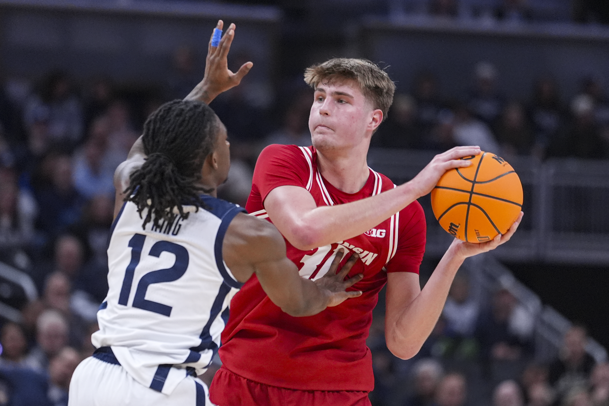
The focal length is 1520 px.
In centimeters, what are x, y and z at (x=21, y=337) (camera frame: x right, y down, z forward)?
(-281, 133, 1506)

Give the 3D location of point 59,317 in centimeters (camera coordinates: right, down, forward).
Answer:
(-254, 119, 1571)

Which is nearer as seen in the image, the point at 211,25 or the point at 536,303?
the point at 536,303

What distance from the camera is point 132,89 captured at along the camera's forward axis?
26141 mm

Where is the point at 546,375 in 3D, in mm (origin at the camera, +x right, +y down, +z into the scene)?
(3199, 2281, 20062)

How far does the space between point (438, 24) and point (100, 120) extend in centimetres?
870

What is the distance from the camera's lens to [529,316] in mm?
21937

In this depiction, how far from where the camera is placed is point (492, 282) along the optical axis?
23.3m

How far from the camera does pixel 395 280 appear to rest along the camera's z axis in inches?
330

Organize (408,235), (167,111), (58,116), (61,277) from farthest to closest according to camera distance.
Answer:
(58,116) → (61,277) → (408,235) → (167,111)

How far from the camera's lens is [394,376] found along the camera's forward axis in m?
19.0

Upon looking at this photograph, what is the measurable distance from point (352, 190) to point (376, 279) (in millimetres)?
517

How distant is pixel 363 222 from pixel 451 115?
19073mm

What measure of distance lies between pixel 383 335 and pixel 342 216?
11907mm

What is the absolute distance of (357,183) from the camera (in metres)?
8.33

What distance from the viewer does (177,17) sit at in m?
27.1

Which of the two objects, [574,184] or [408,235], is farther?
[574,184]

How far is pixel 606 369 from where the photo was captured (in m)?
19.7

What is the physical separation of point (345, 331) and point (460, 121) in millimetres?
17417

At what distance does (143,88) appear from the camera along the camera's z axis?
26.1 m

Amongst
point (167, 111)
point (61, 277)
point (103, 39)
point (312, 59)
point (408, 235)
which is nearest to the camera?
point (167, 111)

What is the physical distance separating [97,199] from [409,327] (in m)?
10.9

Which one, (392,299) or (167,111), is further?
(392,299)
